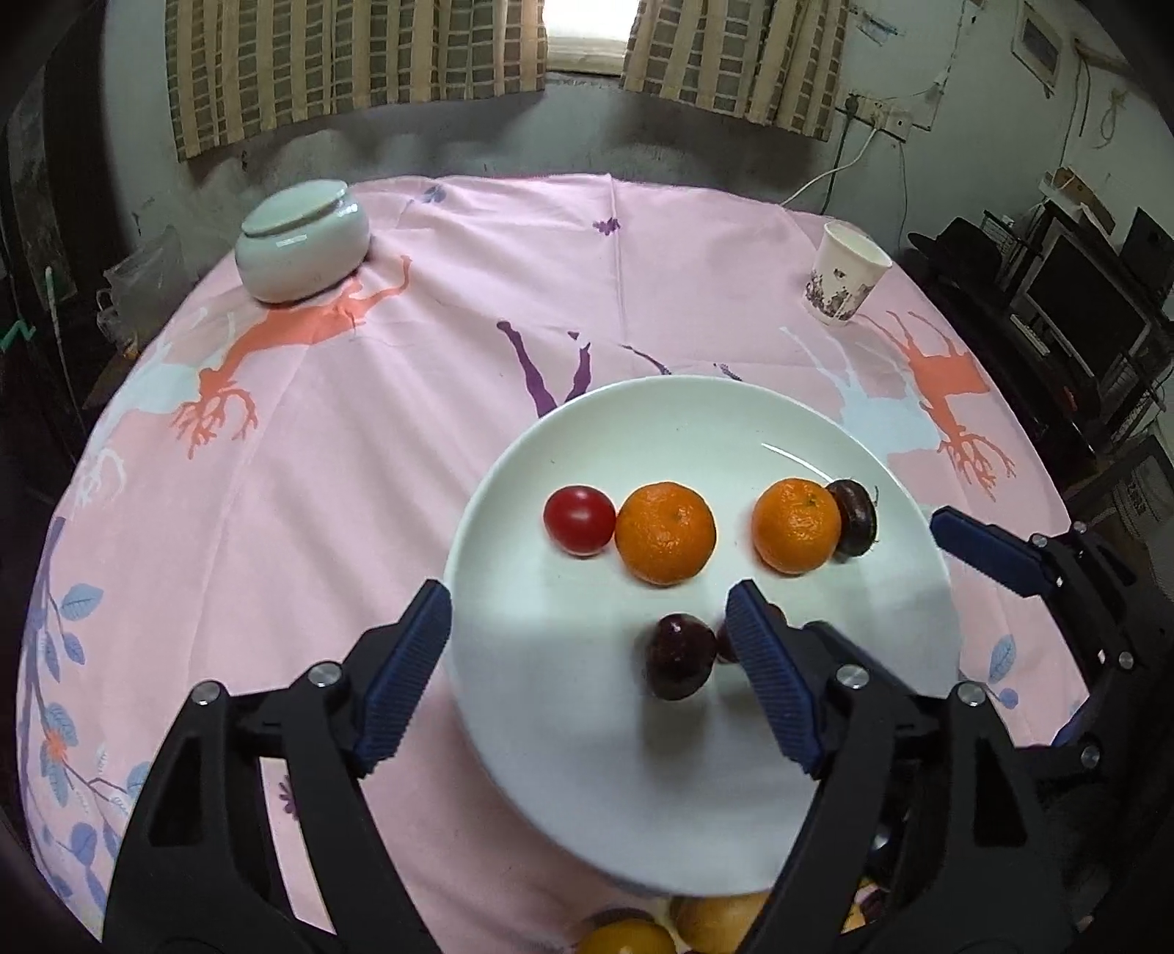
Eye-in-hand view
[request] To drag a cursor across this photo from the pale lidded jar to the paper cup, which way would you move the mouse, right or left?
[reply] Right
[request] Which way should the wrist camera pan, left or right, to bring the pale lidded jar to the middle of the image?
[reply] Left
[request] Adding atmospheric haze in post, where far objects fade toward gray, which of the red cherry tomato at pixel (578,520) or the paper cup would fade more toward gray?
[reply] The paper cup
[request] In a smallest-to-largest lineup, would putting the red cherry tomato at pixel (578,520) before the pale lidded jar be a mistake?
[reply] No
[request] Explaining to a person looking back at the camera: is the red cherry tomato at pixel (578,520) on their left or right relative to the paper cup?
[reply] Right
[request] Viewed from the camera, which direction does the red cherry tomato at pixel (578,520) move if it trades places with the dark fruit at pixel (855,514): right or left?
[reply] Right
